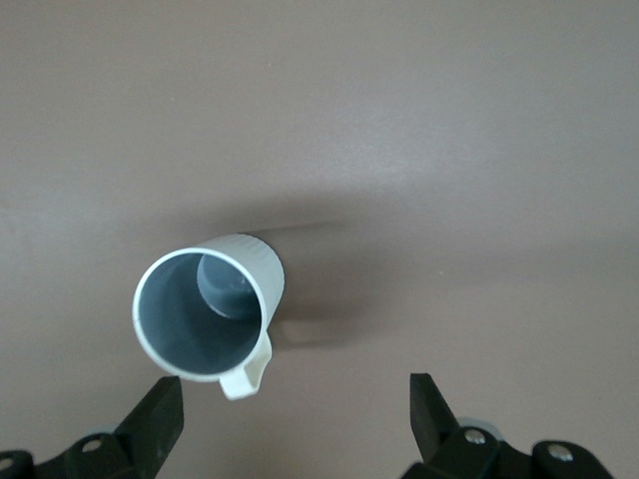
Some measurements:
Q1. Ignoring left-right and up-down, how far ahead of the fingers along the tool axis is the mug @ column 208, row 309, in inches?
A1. 6.5 in

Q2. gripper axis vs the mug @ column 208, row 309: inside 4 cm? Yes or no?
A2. no

